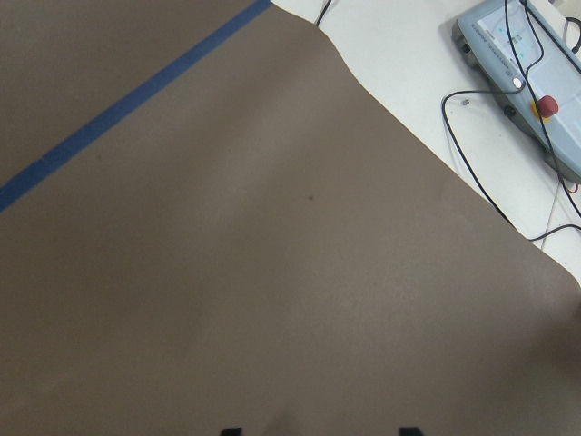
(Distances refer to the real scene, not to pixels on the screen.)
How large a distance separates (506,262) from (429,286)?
8.7 cm

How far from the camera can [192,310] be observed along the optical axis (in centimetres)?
22.4

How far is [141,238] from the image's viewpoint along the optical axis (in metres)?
0.226

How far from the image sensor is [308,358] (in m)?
0.242

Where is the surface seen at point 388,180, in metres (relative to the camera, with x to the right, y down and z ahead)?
(0.073, -0.030, 0.319)

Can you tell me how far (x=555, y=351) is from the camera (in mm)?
328

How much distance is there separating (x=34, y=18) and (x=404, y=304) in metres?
0.288

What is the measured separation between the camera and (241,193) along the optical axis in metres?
0.262

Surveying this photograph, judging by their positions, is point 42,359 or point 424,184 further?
point 424,184

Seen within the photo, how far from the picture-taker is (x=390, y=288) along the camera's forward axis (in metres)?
0.284

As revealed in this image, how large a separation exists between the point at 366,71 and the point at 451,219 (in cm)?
26.1

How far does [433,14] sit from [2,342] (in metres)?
0.663

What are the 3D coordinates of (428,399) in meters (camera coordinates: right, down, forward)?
(0.087, 0.113, 0.266)

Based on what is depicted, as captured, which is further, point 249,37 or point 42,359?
point 249,37

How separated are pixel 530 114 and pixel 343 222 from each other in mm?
442

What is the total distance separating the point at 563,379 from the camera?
0.321m

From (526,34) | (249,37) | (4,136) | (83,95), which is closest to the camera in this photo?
(4,136)

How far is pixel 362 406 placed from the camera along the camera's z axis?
0.245m

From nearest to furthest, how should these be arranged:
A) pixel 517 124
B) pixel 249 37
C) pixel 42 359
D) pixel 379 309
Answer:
pixel 42 359, pixel 379 309, pixel 249 37, pixel 517 124

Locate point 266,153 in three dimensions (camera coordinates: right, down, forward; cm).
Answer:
(-1.6, -4.5, 28.1)

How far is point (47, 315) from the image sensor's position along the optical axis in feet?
0.642

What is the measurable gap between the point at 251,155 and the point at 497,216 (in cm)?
22.0

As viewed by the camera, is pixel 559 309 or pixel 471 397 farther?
pixel 559 309
